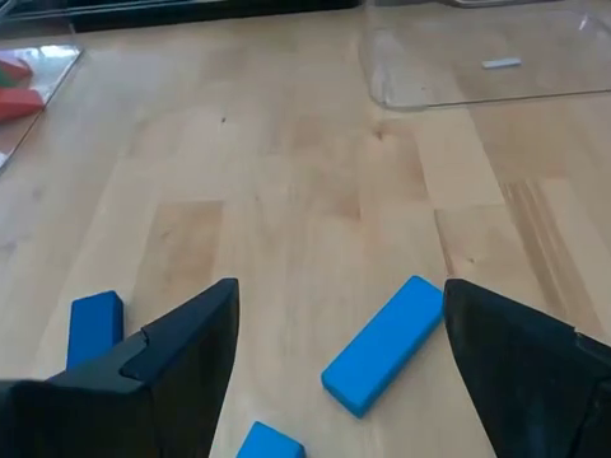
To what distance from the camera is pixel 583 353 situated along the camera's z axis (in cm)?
6.5

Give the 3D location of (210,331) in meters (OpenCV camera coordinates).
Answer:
(-0.019, 0.020, 0.081)

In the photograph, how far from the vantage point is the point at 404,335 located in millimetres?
202

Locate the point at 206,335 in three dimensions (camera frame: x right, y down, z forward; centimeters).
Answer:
(-1.9, 2.0, 7.9)

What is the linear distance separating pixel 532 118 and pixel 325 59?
0.193 meters

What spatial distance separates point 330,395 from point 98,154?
268 millimetres

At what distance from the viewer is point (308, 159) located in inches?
12.23

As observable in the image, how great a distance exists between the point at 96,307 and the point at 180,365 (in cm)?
18.6

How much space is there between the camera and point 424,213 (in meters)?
0.269

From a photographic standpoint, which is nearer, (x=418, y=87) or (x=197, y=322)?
(x=197, y=322)

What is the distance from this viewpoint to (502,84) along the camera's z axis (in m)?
0.349

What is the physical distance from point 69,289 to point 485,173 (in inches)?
11.19

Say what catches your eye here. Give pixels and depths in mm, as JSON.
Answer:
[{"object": "blue bar", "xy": [386, 345], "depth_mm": 200}, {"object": "shorter blue block", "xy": [94, 330], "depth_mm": 217}]

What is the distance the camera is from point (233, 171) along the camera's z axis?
0.309 meters

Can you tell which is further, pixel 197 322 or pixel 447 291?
pixel 447 291

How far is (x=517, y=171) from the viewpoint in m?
0.285

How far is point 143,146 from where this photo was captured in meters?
0.337

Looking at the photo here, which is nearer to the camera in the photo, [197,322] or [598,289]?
[197,322]
